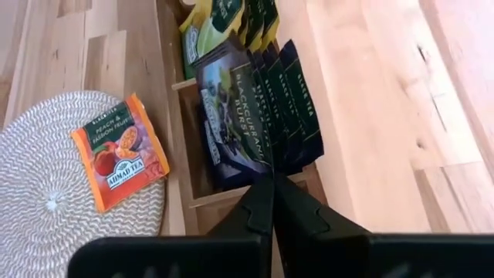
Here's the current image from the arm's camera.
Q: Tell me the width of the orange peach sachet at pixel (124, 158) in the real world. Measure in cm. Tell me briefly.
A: The width of the orange peach sachet at pixel (124, 158) is 6.6cm.
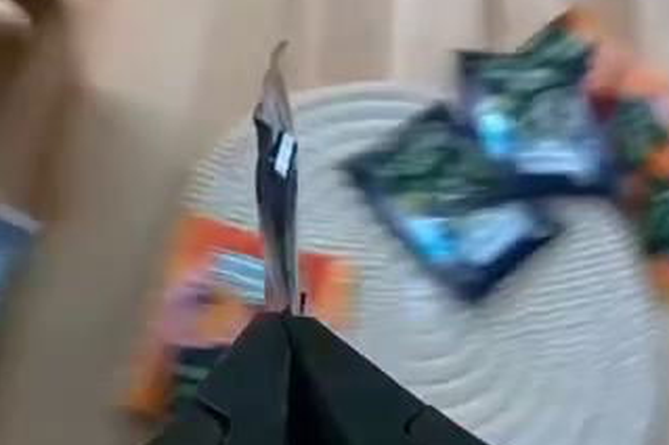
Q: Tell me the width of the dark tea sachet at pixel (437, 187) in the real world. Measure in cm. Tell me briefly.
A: The width of the dark tea sachet at pixel (437, 187) is 7.4cm.
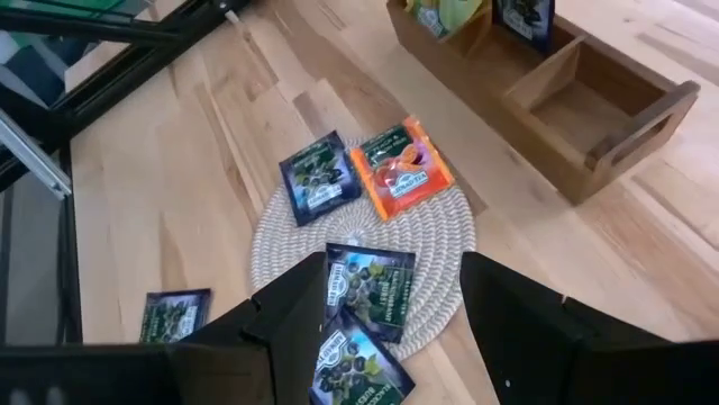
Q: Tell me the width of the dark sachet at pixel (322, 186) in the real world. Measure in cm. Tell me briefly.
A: The width of the dark sachet at pixel (322, 186) is 6.2cm.
